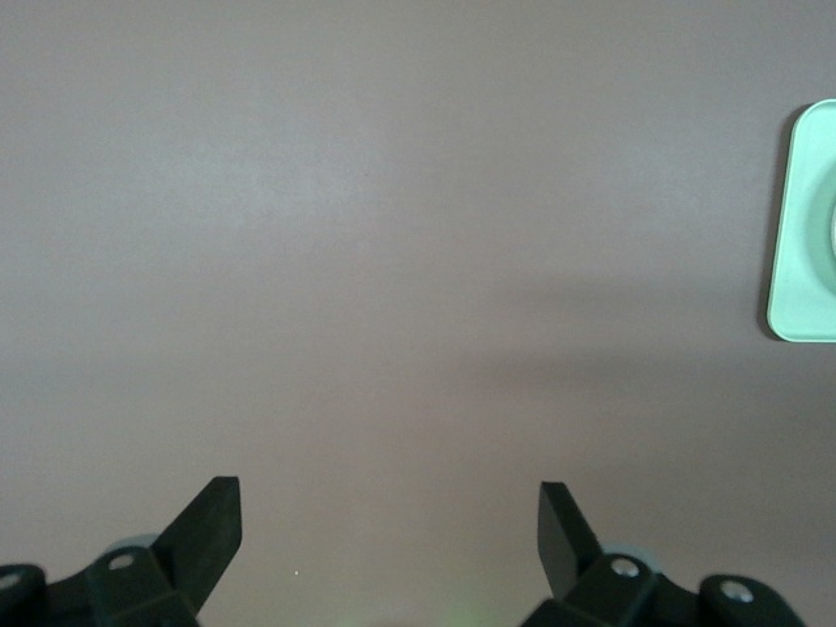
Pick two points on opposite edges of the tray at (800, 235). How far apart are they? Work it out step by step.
Physical size ≈ 25.3 cm
Opposite edges: (800, 115), (800, 341)
Apparent size = 341 - 115 = 226 px
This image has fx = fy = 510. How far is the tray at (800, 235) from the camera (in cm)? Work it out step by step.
Depth = focal length × physical size / apparent size = 510 × 25.3 / 226 = 57.1 cm
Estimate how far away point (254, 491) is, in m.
0.642
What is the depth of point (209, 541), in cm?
13.0
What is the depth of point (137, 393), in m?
0.621
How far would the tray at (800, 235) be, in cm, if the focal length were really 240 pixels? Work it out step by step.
Depth = focal length × physical size / apparent size = 240 × 25.3 / 226 = 26.9 cm
